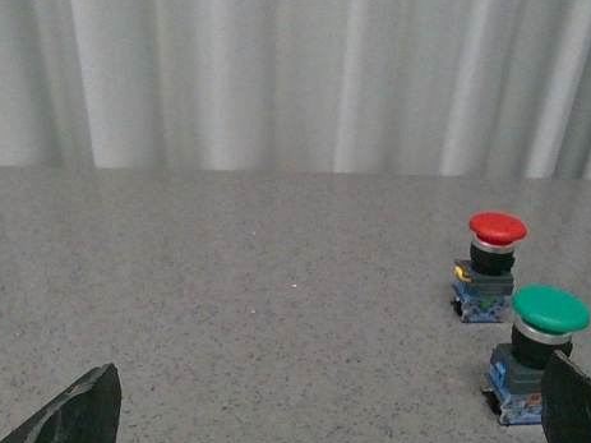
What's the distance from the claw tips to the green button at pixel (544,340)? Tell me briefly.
It's 20.8 centimetres.
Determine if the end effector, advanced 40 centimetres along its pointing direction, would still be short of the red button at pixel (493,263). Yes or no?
no
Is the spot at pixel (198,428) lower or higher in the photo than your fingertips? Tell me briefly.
The spot at pixel (198,428) is lower in the photo.
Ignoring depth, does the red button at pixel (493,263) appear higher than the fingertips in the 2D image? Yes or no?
Yes.
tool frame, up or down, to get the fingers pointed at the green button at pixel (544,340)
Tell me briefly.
You'd move down.
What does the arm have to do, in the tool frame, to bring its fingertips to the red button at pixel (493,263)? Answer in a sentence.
Go 14.5 centimetres to the right, 10.6 centimetres down and 23.4 centimetres forward.
